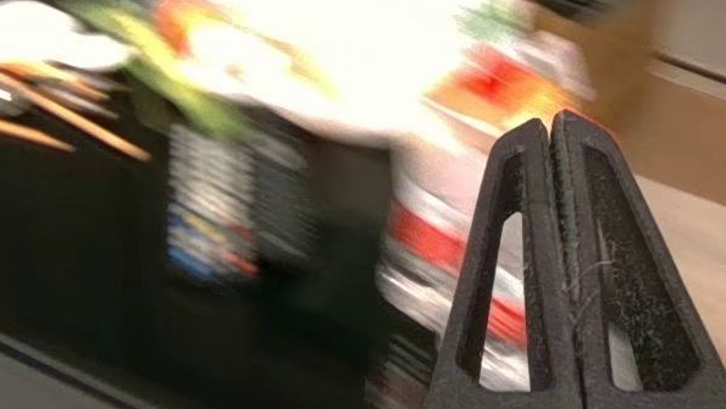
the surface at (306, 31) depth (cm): 72
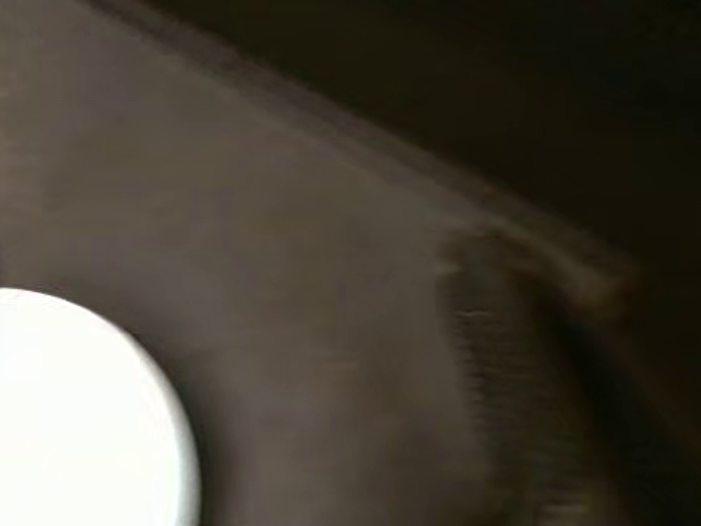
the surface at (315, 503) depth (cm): 32
